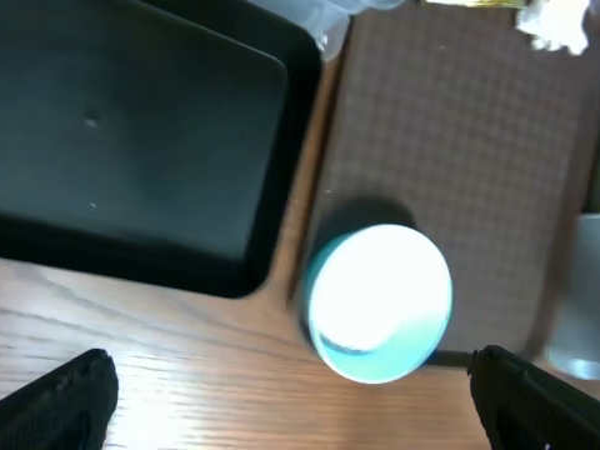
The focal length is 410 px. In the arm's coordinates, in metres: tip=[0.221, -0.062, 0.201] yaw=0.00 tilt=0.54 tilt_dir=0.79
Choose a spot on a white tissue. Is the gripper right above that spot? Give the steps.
White tissue: at (550, 19)
Where the gripper would land: (174, 250)
Gap right in the image ~ 0.323 m
Gap up in the image ~ 0.198 m
Image right, in the arm's axes = (cos(yaw), sin(yaw)) = (cos(0.00), sin(0.00)) = (1.000, 0.000)
Image up, in the arm's axes = (-sin(yaw), cos(yaw)) = (0.000, 1.000)
Move = gap right * image right + gap up * image up = 0.323 * (1.000, 0.000) + 0.198 * (0.000, 1.000) = (0.323, 0.198) m
Target = tip + move = (0.221, -0.062) + (0.323, 0.198) = (0.544, 0.136) m
Distance to move = sqrt(0.323**2 + 0.198**2) = 0.379 m
Lined up (within 0.02 m)? 0.379 >= 0.02, so no
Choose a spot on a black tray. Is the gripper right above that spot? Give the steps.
Black tray: at (100, 118)
Where the gripper would land: (174, 250)
Gap right in the image ~ -0.046 m
Gap up in the image ~ 0.089 m
Image right, in the arm's axes = (cos(yaw), sin(yaw)) = (cos(0.00), sin(0.00)) = (1.000, 0.000)
Image up, in the arm's axes = (-sin(yaw), cos(yaw)) = (0.000, 1.000)
Move = gap right * image right + gap up * image up = -0.046 * (1.000, 0.000) + 0.089 * (0.000, 1.000) = (-0.046, 0.089) m
Target = tip + move = (0.221, -0.062) + (-0.046, 0.089) = (0.175, 0.027) m
Distance to move = sqrt((-0.046)**2 + 0.089**2) = 0.100 m
Lined up (within 0.02 m)? 0.100 >= 0.02, so no
